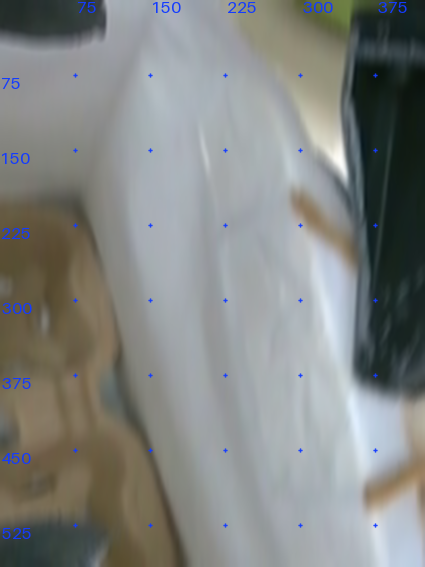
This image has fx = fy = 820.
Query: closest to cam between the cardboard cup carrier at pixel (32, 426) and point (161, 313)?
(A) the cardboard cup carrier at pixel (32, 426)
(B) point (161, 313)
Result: B
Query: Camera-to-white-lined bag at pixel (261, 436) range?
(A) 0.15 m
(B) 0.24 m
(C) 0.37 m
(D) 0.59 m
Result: B
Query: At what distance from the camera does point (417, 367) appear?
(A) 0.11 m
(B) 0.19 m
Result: B
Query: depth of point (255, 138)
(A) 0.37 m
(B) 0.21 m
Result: B
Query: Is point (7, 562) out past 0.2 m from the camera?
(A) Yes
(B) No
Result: B
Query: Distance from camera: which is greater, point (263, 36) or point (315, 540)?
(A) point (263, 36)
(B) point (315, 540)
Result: A
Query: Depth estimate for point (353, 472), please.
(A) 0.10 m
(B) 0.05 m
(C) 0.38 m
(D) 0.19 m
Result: D
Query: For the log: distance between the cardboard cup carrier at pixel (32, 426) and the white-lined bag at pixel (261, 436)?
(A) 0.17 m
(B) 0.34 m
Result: A
